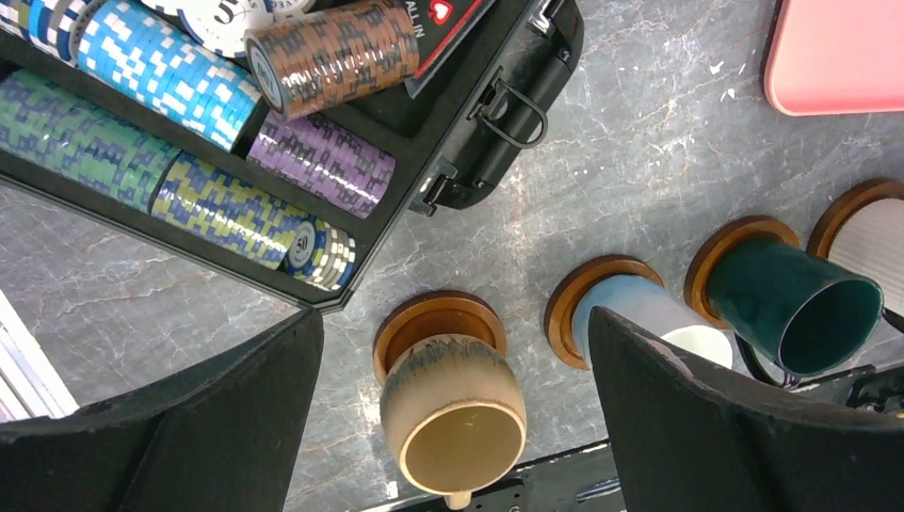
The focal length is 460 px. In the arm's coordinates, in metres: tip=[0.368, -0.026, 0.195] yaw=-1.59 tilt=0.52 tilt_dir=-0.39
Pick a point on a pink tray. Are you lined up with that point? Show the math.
Pink tray: at (836, 56)
Going straight down, the gripper lands at: (409, 203)
Gap right in the image ≈ 0.335 m
Gap up in the image ≈ 0.077 m
Image right, in the arm's axes = (cos(yaw), sin(yaw)) = (cos(-1.59), sin(-1.59)) = (-0.019, -1.000)
Image up, in the arm's axes = (-sin(yaw), cos(yaw)) = (1.000, -0.019)
Move = gap right × image right + gap up × image up = 0.335 × (-0.019, -1.000) + 0.077 × (1.000, -0.019) = (0.071, -0.336) m
Goal = tip + move = (0.368, -0.026) + (0.071, -0.336) = (0.439, -0.362) m
Length of the move = √(0.071² + (-0.336)²) = 0.343 m
Lined up (within 0.02 m)? 0.343 ≥ 0.02, so no
